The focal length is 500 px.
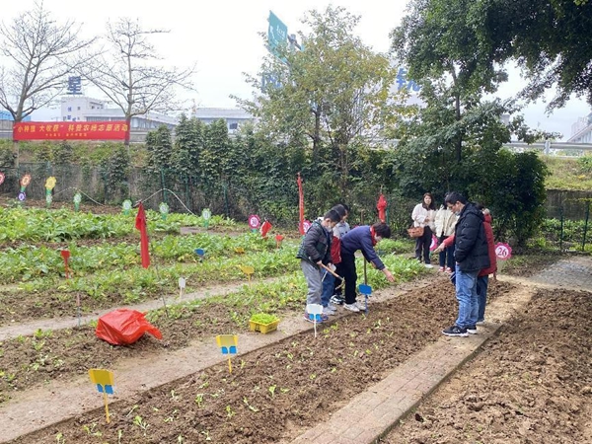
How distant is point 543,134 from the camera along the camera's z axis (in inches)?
504

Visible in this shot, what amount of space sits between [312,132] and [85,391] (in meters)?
13.4

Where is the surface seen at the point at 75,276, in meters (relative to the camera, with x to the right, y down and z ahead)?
(-3.57, 0.89, 8.13)

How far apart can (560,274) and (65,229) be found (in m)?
11.0

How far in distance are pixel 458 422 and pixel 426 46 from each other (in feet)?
28.7

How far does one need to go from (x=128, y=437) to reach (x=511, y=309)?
595 cm

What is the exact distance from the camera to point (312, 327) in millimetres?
6004

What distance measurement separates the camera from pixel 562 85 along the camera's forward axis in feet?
37.6

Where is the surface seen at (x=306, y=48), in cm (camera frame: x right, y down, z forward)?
(33, -544, 1579)

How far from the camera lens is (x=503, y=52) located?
991 centimetres

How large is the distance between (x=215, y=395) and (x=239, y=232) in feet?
36.8

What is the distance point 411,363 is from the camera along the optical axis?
5000mm

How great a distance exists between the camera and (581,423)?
12.9 feet

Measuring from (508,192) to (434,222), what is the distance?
4.40 m

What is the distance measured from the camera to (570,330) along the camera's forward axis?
6.28 m

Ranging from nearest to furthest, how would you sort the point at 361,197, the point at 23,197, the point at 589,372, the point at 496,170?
the point at 589,372, the point at 496,170, the point at 361,197, the point at 23,197

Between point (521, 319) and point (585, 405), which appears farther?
point (521, 319)

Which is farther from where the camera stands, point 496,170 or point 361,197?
point 361,197

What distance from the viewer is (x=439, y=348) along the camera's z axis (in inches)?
217

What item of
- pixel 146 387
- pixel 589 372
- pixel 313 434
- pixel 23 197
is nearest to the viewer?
pixel 313 434

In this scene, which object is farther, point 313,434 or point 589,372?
point 589,372

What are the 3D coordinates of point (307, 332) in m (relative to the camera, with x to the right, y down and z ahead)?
(0.13, 1.28, 5.86)

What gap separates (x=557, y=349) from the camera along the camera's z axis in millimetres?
5453
